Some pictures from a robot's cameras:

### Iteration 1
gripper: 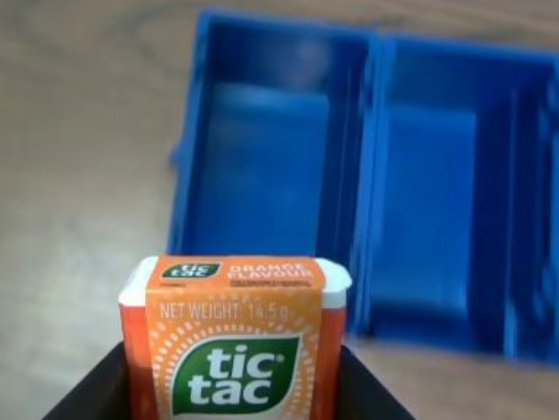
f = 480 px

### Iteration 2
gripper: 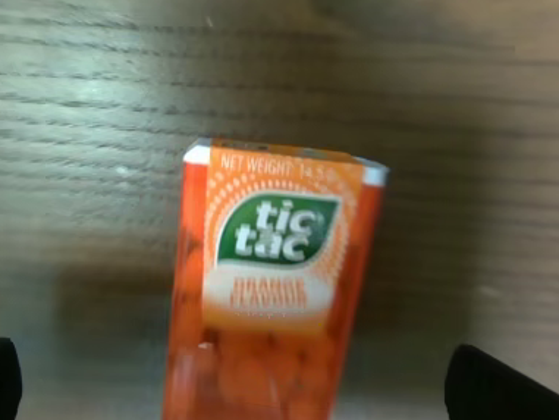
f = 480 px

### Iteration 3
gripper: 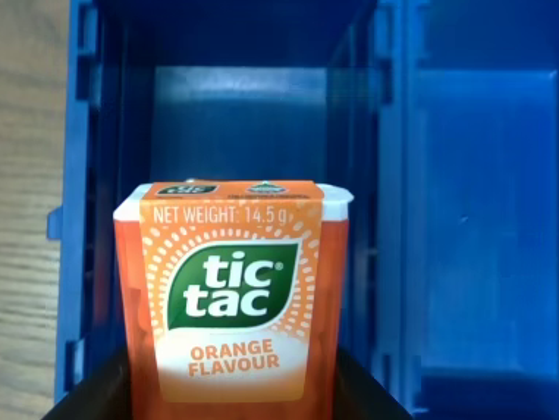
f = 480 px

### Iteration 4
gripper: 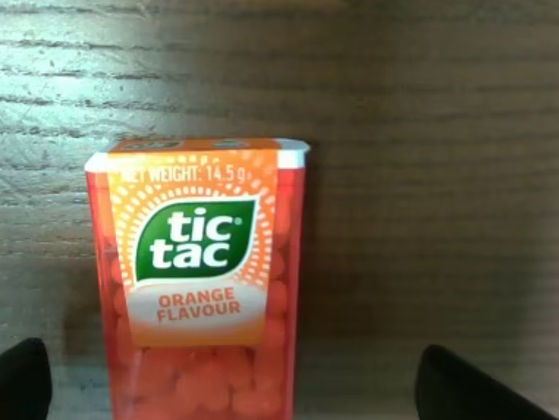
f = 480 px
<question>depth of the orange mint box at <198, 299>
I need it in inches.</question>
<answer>3.3 inches</answer>
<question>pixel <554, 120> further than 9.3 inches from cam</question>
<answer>No</answer>
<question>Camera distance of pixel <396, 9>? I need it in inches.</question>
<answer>3.7 inches</answer>
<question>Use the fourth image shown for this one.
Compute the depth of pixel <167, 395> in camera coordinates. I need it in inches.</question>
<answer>3.5 inches</answer>
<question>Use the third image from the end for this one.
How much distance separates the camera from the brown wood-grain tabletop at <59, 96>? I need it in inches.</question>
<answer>3.7 inches</answer>
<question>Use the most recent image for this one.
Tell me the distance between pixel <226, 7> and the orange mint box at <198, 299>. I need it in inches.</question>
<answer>2.1 inches</answer>
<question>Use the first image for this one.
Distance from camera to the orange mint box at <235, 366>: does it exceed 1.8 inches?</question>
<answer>Yes</answer>
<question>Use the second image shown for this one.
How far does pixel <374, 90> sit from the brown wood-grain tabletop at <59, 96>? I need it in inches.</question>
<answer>2.6 inches</answer>
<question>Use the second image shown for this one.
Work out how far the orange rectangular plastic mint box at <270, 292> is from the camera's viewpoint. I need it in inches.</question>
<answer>3.7 inches</answer>
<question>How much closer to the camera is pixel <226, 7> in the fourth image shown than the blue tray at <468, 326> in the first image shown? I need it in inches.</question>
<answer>8.8 inches</answer>
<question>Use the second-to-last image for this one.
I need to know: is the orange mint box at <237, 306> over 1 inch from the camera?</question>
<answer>Yes</answer>
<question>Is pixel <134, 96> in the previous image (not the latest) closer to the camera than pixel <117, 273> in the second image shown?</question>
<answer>No</answer>
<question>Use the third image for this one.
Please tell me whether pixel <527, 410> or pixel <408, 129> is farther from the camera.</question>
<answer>Pixel <527, 410></answer>
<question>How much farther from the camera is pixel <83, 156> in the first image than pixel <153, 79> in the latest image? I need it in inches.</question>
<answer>8.6 inches</answer>
